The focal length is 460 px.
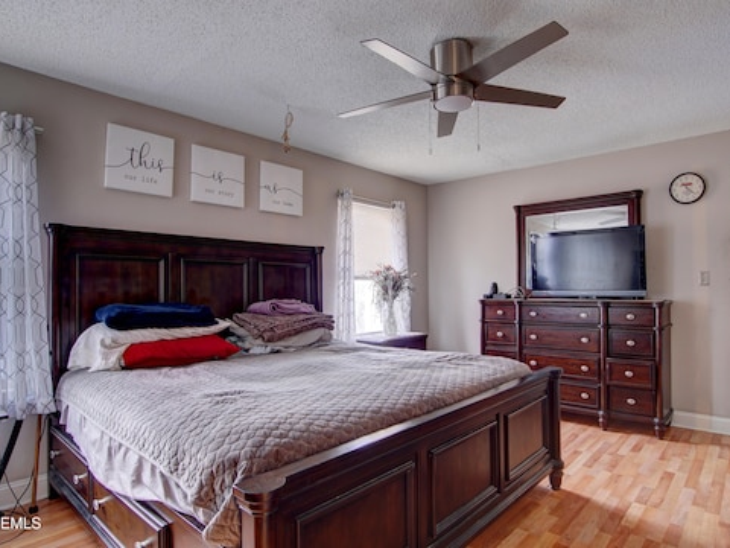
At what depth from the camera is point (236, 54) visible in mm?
2527

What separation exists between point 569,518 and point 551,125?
8.80 ft

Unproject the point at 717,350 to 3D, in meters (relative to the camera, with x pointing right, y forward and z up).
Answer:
(2.88, 3.56, -0.63)

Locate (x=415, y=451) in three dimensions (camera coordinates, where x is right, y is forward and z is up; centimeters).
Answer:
(19, 167, -64)

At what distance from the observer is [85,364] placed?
8.72ft

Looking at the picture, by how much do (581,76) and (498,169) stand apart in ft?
7.00

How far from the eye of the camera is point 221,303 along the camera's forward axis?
11.4 ft

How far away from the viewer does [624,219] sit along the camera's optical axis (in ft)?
13.2

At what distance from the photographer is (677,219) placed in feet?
12.3

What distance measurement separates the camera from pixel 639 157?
395 cm

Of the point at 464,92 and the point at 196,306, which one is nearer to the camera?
the point at 464,92

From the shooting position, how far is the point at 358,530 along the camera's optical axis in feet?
4.75

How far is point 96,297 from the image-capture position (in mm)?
2929

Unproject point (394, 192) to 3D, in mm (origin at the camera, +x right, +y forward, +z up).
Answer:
(340, 5122, 903)

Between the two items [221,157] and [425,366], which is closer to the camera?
[425,366]

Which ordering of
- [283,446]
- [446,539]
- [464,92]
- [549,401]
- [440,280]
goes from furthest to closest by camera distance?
[440,280] → [549,401] → [464,92] → [446,539] → [283,446]

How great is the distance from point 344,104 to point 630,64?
1.75m

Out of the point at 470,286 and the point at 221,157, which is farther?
the point at 470,286

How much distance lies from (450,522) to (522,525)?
652 mm

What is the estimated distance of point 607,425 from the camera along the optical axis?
3.70 metres

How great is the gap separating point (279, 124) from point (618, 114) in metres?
2.50

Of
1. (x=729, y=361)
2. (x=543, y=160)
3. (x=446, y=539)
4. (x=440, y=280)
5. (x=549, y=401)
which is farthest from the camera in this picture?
(x=440, y=280)

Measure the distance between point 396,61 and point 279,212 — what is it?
2.19m
